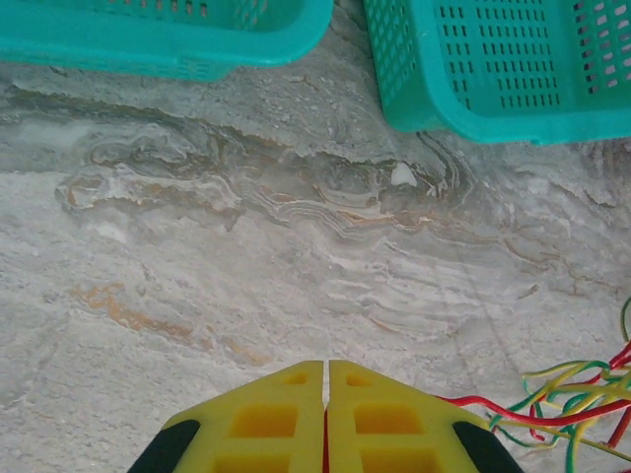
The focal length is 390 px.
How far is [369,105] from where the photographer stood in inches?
11.25

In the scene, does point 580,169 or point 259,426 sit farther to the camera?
point 580,169

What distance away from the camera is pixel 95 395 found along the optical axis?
0.220 m

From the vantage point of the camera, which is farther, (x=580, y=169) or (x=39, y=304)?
(x=580, y=169)

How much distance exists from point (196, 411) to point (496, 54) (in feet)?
1.165

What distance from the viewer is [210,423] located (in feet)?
0.205

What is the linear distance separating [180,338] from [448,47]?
29.4 centimetres

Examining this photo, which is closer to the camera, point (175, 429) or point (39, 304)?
point (175, 429)

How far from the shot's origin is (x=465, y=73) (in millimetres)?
310

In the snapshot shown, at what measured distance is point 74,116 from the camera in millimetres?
225

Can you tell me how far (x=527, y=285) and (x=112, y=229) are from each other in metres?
0.314

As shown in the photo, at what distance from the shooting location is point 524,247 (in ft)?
1.059

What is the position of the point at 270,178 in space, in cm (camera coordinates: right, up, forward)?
(-3.3, 3.9, 26.0)

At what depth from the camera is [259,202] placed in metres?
0.256

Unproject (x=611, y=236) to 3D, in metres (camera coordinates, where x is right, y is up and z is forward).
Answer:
(0.271, 0.001, 0.356)

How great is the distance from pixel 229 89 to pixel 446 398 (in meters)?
0.271

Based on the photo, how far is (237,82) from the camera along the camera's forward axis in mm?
256
